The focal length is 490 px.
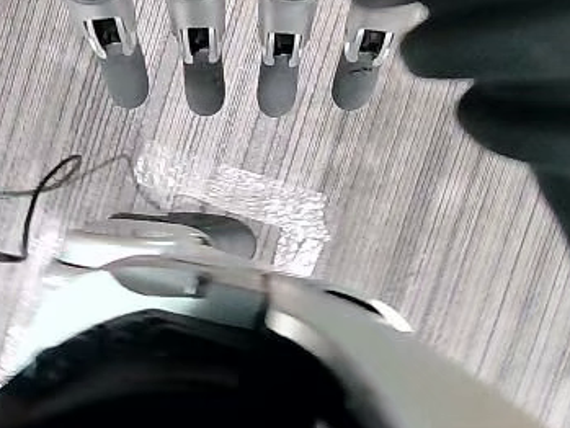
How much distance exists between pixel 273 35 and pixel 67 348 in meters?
0.107

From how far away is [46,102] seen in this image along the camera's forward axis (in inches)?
21.24

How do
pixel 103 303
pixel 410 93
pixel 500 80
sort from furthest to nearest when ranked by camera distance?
1. pixel 410 93
2. pixel 103 303
3. pixel 500 80

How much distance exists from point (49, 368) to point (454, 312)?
0.630 m

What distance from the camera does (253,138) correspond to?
23.12 inches

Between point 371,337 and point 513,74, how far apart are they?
51 millimetres

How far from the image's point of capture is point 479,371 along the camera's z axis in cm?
68.8

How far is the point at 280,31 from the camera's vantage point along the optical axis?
15.0 centimetres

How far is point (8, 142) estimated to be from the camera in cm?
53.8

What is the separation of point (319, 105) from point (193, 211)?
19.9 cm

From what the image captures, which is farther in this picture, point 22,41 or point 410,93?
point 410,93

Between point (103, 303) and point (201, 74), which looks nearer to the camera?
point (103, 303)

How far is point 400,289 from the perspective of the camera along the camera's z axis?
0.647 metres

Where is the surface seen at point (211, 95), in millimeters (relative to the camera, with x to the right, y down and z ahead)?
(-27, -43, 177)

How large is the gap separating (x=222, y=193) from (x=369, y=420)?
1.719 feet

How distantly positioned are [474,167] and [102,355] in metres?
0.614

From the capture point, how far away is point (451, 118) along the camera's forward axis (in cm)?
62.8

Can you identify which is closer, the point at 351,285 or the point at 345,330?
the point at 345,330

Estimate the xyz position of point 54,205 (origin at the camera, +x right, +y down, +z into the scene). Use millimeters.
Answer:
(-266, -10, 554)

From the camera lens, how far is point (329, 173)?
1.996ft

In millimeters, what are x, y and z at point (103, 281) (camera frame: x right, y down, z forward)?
(-43, 16, 116)

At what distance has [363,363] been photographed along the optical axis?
0.266ft

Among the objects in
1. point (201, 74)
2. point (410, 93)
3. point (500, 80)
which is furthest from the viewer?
point (410, 93)
